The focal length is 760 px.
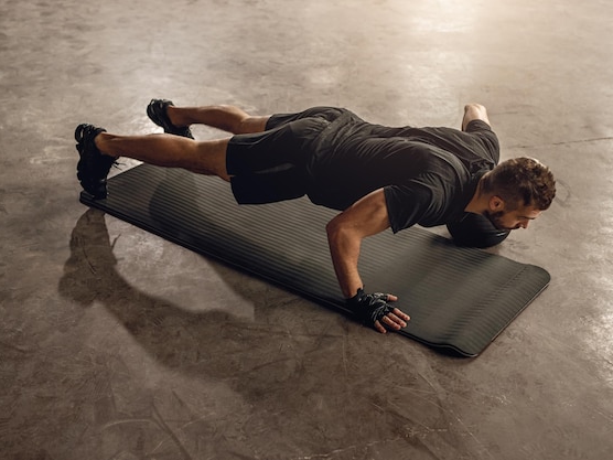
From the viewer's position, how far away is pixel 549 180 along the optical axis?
2881 millimetres

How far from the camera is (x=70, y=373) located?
2.74 metres

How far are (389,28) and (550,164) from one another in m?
2.41

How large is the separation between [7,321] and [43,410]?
0.55 meters

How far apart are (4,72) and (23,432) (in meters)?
3.31

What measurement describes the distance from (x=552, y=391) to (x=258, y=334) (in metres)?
1.11

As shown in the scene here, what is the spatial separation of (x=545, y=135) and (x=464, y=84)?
83cm

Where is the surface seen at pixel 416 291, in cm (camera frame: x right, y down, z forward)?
(46, 26, 316)

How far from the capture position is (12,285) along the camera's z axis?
319 cm

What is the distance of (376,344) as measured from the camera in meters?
2.90

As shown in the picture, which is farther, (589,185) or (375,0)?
(375,0)

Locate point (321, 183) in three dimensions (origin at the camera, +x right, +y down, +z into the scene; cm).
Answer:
(6, -20, 321)

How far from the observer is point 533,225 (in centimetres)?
369

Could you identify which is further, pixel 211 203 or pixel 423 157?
pixel 211 203

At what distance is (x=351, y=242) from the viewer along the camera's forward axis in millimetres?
2891

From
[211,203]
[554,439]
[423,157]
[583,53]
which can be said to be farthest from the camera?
[583,53]

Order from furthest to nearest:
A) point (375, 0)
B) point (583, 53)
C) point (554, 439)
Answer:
point (375, 0)
point (583, 53)
point (554, 439)

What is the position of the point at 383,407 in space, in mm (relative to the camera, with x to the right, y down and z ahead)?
(265, 614, 2628)

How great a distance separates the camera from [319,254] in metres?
3.39

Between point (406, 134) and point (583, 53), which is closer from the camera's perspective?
point (406, 134)

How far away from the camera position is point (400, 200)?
9.38ft

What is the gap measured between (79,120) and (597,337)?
122 inches

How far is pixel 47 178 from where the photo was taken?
3967 millimetres
